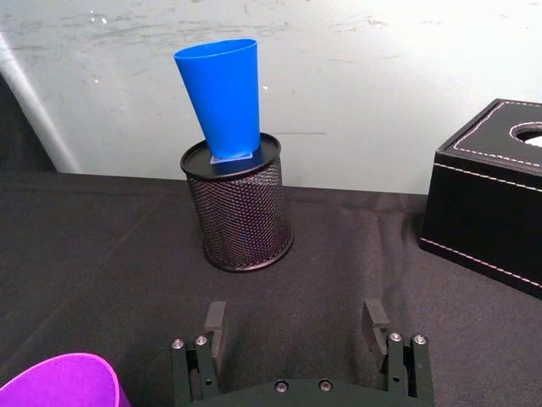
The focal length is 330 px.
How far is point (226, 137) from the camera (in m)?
0.26
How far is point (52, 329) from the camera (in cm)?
27.1
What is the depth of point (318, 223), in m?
0.34
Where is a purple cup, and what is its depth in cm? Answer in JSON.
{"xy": [72, 379], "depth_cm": 16.7}
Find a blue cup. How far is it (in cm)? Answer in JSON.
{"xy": [218, 71], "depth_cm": 22.7}
